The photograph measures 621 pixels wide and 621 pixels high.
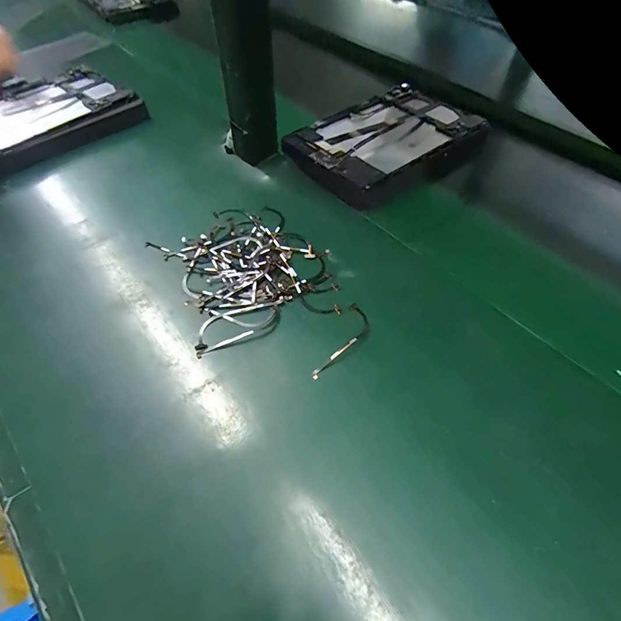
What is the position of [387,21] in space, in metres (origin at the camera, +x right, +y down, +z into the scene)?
(0.298, -1.122, 1.500)

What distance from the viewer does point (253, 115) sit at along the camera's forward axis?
436 millimetres

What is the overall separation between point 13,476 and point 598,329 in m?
0.481

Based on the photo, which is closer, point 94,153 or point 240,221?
point 240,221

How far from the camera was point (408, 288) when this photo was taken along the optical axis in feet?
1.239

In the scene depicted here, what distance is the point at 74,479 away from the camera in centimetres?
27.0

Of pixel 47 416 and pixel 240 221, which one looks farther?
pixel 240 221

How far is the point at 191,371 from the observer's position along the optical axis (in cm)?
31.9

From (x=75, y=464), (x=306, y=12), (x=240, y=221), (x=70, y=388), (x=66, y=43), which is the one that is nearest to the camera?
(x=75, y=464)

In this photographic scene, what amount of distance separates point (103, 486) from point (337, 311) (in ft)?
0.734

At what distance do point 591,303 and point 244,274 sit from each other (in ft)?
1.082

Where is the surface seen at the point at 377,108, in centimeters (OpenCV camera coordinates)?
(9.2, -27.8, 53.1)

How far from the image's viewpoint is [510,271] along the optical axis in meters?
0.393

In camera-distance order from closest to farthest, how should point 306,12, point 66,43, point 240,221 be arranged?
point 240,221
point 66,43
point 306,12

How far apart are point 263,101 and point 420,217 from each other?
21.8cm

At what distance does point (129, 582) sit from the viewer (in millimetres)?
234

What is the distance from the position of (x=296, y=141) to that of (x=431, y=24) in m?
1.018

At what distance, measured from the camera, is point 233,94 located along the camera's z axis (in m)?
0.412

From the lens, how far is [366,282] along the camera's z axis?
0.375 m

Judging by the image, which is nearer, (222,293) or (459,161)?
(222,293)

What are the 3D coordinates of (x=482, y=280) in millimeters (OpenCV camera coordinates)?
(172, -30, 385)

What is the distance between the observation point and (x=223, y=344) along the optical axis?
1.087 ft

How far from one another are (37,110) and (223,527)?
1.951 feet
